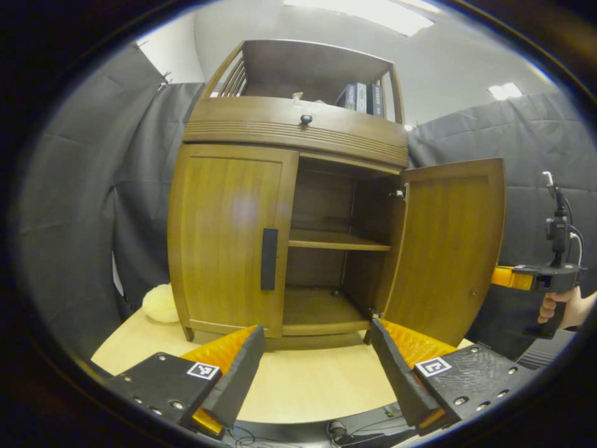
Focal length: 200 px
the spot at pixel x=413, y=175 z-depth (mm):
406
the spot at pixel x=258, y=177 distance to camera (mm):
408
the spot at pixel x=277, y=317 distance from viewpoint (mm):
463
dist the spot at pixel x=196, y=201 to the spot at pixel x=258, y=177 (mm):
149
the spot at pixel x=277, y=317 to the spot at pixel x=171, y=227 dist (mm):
360
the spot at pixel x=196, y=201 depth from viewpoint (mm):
389
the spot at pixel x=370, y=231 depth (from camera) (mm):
623
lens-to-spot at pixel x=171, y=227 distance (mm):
385
